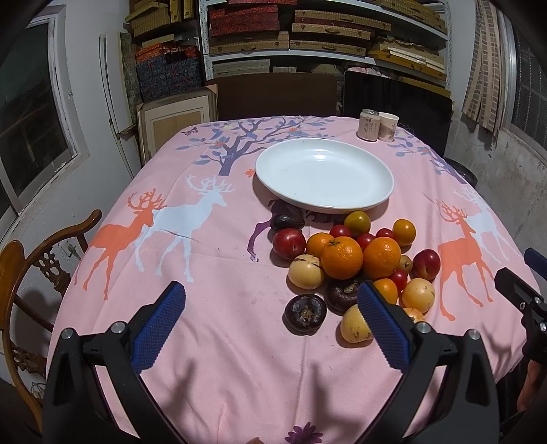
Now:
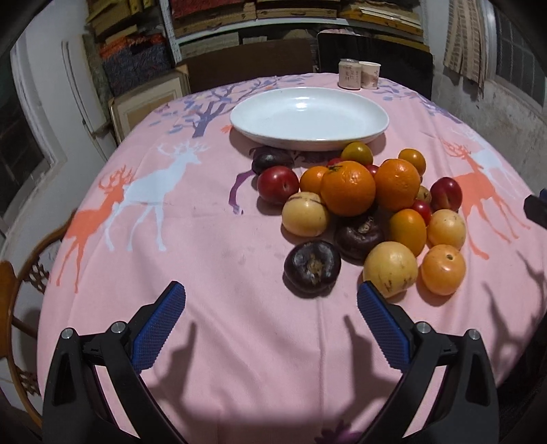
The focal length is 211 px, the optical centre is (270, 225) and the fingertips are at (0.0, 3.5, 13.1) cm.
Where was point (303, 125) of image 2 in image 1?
[317, 187]
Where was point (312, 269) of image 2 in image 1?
[304, 316]
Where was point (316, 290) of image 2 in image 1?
[305, 330]
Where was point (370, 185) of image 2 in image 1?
[358, 260]
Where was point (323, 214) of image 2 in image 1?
[320, 275]
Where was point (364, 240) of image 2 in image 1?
[346, 298]
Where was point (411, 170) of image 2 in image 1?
[394, 249]
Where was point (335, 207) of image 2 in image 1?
[329, 272]
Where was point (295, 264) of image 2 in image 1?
[292, 310]
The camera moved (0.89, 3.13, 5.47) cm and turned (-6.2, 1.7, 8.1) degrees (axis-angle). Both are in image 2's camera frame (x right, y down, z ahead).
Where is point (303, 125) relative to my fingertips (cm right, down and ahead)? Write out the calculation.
Same point in image 1: (317, 187)
Lens distortion: too large to triangulate
Depth ≈ 31.0 cm
Right of the camera ≈ 5.3 cm
Down from the camera ≈ -16.0 cm
Offset = (right, down, depth) - fingertips = (5.3, -16.0, 31.0) - (0.0, 3.5, 13.1) = (5.3, -19.5, 17.9) cm
Between the fingers? no
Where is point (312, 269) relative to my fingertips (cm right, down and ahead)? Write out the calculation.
Same point in image 1: (304, 316)
Lens distortion: too large to triangulate
Depth ≈ 14.1 cm
Right of the camera ≈ 2.9 cm
Down from the camera ≈ 3.1 cm
Offset = (right, down, depth) - fingertips = (2.9, 3.1, 14.1) - (0.0, 3.5, 13.1) = (2.9, -0.4, 1.0) cm
Between the fingers? maybe
